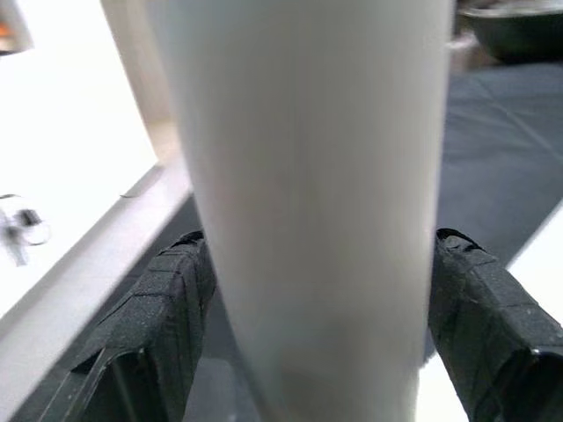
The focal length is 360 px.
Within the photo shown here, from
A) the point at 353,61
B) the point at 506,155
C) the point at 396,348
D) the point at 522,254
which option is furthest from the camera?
the point at 506,155

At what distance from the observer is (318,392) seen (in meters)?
0.064

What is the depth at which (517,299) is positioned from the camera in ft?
0.210

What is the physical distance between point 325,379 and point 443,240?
1.70 inches

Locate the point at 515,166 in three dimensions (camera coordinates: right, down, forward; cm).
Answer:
(24.6, -4.1, 35.9)

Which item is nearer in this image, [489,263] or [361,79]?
[361,79]

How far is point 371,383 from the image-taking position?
6.2 cm

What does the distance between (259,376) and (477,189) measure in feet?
1.074

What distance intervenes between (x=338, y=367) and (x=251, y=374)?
22mm

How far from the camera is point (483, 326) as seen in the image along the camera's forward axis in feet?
0.212

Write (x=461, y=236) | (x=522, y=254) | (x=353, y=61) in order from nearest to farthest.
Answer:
(x=353, y=61), (x=461, y=236), (x=522, y=254)

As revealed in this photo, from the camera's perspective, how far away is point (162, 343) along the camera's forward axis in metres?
0.063

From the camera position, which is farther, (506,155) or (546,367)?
(506,155)

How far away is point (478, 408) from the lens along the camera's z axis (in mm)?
65

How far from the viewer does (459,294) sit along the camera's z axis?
7.1 cm

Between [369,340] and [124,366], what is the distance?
0.040 meters

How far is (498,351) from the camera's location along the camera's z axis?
0.061m

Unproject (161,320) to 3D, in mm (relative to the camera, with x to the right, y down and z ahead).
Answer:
(-21, 21, 64)

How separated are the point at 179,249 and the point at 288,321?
0.038 metres

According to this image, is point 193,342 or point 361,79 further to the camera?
point 193,342

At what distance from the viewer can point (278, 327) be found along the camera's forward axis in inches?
2.38

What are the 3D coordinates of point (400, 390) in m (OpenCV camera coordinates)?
(0.023, 0.034, 0.064)
